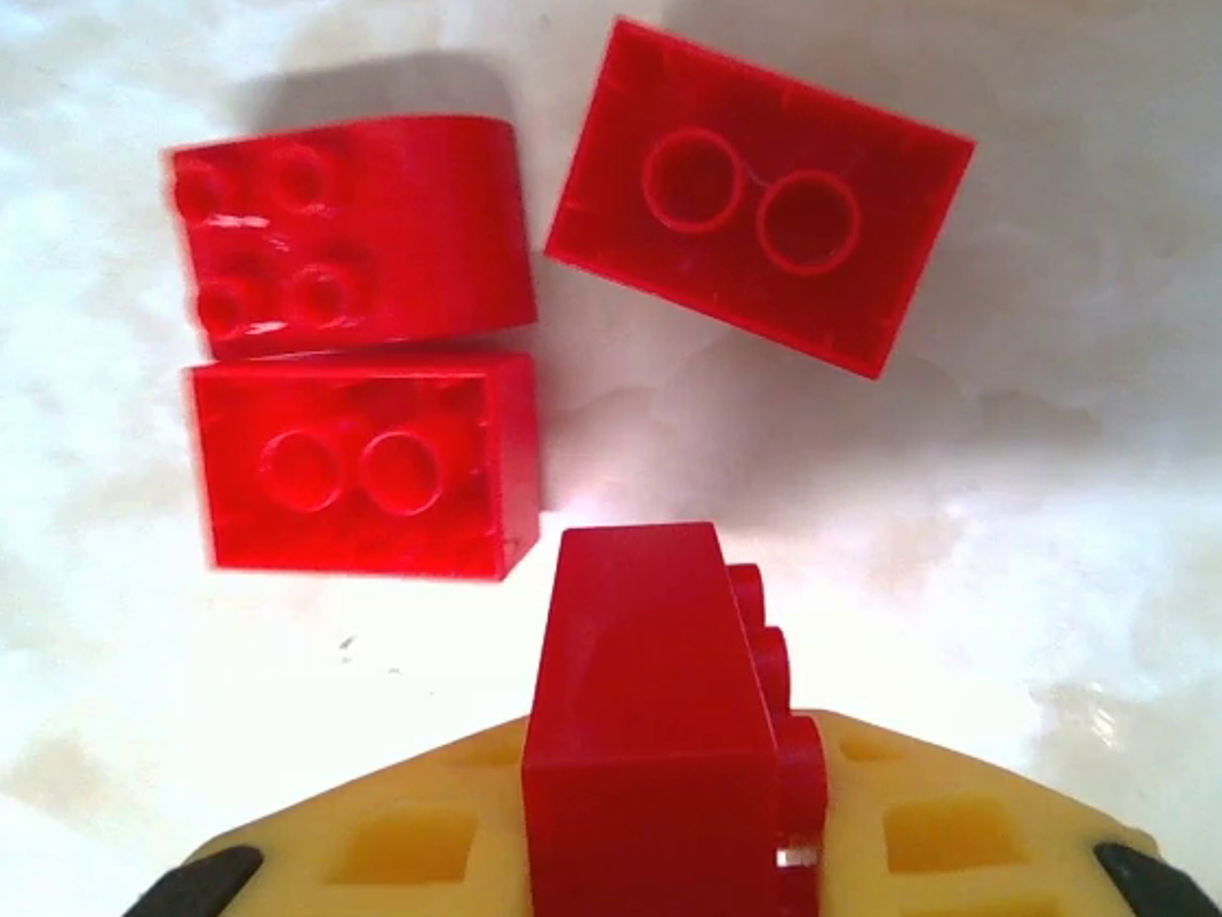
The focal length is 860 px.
**Range to the red lego at x=740, y=193?
(a) 6 cm (b) 11 cm**
(b) 11 cm

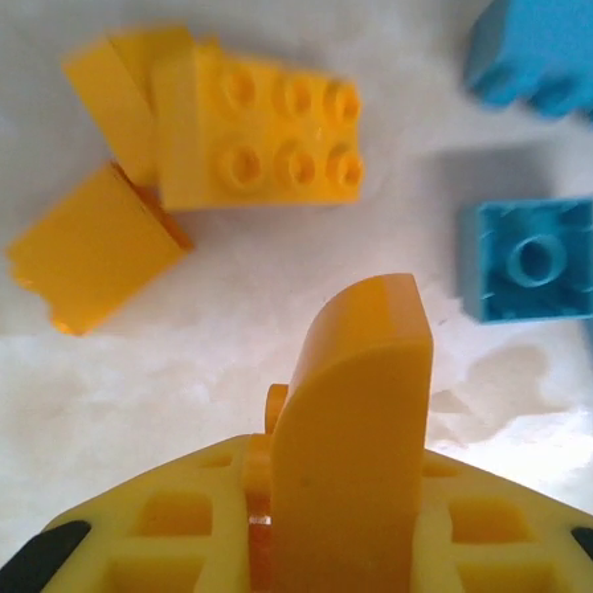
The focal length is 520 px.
**Range to the studded yellow brick at x=252, y=130?
(a) 41 cm (b) 11 cm (c) 78 cm (d) 22 cm**
(b) 11 cm

